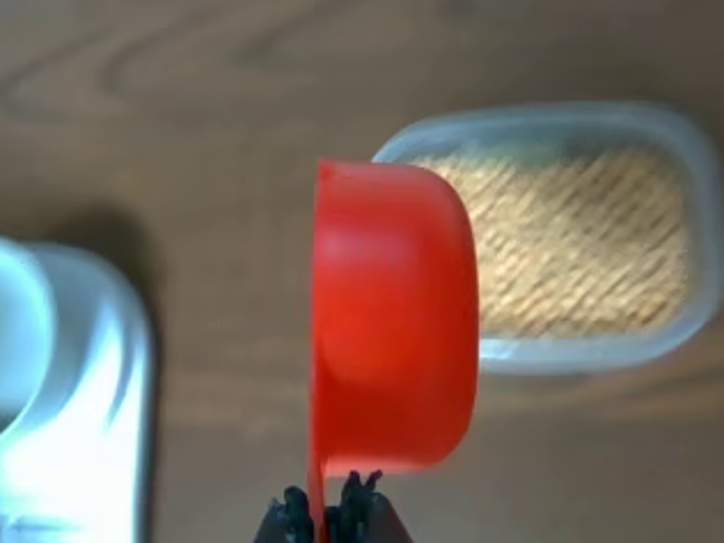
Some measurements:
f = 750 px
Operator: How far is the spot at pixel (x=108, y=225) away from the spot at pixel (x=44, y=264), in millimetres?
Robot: ~60 millimeters
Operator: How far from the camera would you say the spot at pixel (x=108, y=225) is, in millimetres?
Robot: ~476 millimeters
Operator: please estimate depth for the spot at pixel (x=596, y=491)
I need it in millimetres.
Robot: ~373 millimeters
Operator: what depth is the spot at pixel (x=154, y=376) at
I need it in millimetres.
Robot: ~436 millimeters
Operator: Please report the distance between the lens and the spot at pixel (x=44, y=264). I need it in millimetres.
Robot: ~427 millimeters
